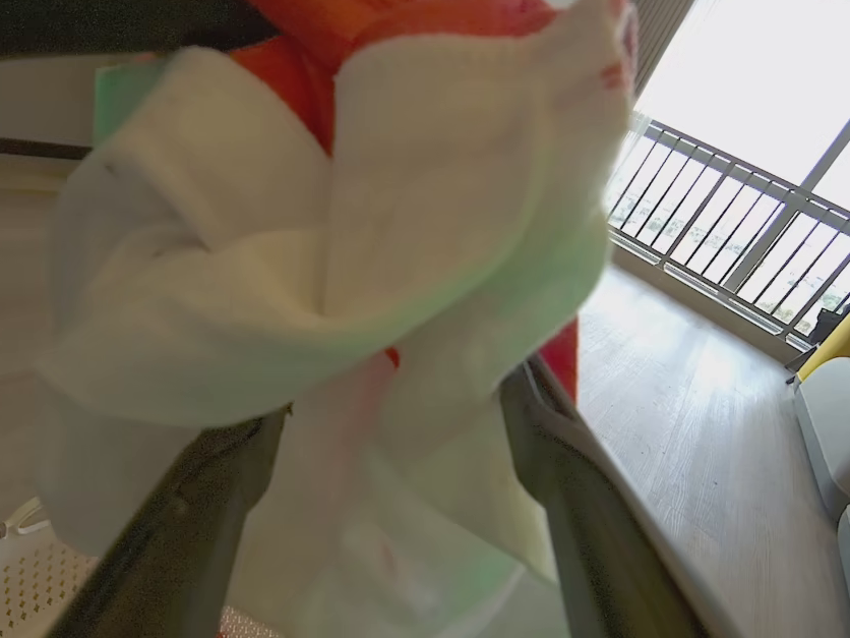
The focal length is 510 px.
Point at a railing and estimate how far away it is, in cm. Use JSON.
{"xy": [724, 224], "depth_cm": 324.1}
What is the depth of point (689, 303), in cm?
322.3
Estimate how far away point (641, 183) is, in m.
3.465
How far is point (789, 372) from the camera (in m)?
2.806
